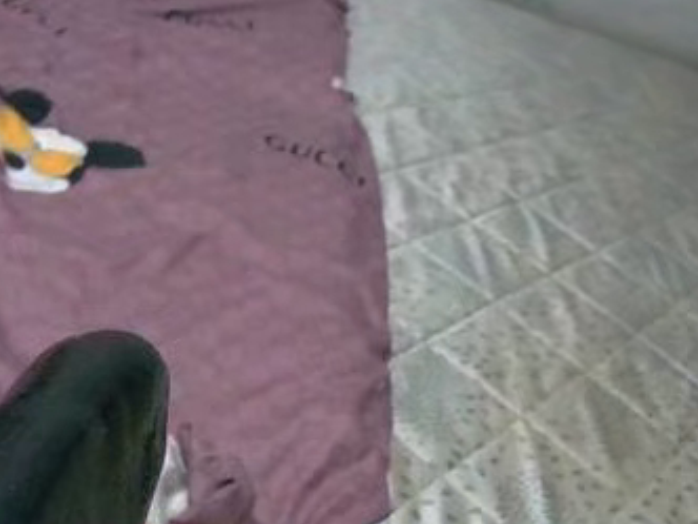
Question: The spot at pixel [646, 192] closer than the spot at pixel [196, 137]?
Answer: nope

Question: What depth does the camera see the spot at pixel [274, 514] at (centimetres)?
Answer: 47.6cm

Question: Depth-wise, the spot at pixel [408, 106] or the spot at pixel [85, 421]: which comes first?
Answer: the spot at pixel [85, 421]

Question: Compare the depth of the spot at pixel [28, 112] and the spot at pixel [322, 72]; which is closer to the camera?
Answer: the spot at pixel [28, 112]

